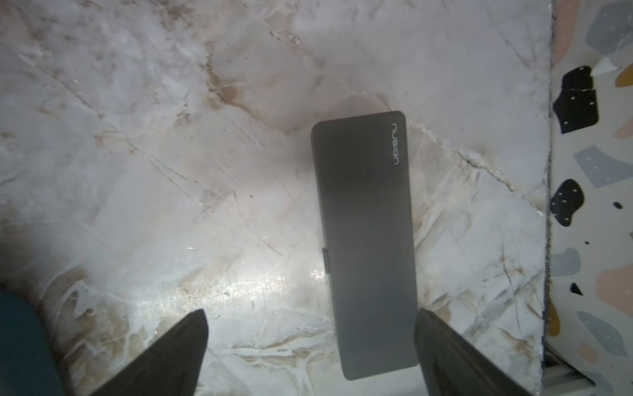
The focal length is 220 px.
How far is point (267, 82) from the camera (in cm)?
16.9
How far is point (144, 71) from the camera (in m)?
0.160
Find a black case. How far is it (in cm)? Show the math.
Pixel: (359, 146)
Edges: (357, 117), (384, 372)
Size in pixels = √((384 - 357)² + (372 - 117)²) = 256 px
True size ≈ 19.3 cm
Distance = focal length × true size / size in pixels = 220 × 19.3 / 256 = 16.6 cm
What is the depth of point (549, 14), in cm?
18.5
